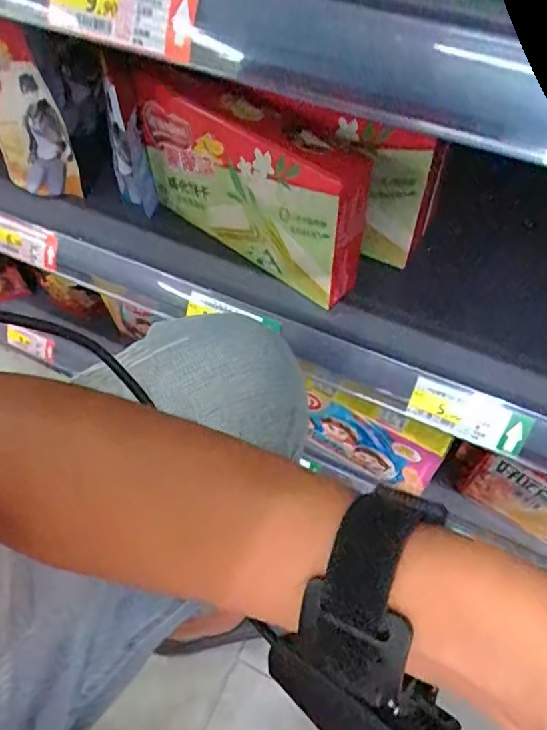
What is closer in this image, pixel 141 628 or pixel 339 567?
pixel 339 567

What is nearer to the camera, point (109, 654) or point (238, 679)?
point (109, 654)

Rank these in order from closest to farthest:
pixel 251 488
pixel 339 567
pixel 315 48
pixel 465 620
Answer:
pixel 465 620
pixel 339 567
pixel 251 488
pixel 315 48

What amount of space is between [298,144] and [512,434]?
0.915 ft

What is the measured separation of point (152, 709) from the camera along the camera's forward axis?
63.5 cm

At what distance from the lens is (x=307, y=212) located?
1.357 feet

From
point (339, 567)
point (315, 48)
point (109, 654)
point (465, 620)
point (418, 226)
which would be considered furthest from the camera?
point (418, 226)

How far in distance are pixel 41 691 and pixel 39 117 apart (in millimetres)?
456

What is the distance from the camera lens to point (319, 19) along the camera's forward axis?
1.087ft

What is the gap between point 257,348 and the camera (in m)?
0.322

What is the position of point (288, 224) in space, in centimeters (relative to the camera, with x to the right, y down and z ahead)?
(1.2, -11.4, 43.7)

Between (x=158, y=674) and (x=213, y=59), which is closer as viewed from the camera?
(x=213, y=59)

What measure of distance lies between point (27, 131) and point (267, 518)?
1.646 ft

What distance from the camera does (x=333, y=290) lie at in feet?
1.521

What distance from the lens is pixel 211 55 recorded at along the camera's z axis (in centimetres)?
32.6

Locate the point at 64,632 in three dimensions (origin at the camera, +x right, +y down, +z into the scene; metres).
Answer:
(-0.114, 0.146, 0.293)

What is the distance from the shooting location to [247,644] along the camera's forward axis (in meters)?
0.672

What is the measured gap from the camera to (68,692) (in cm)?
31.1

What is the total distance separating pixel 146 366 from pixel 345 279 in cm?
23.2

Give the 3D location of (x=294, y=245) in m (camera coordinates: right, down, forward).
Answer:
(0.017, -0.099, 0.444)

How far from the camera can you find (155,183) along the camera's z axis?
54.5cm

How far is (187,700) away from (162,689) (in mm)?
32

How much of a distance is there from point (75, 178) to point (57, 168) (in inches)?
0.71
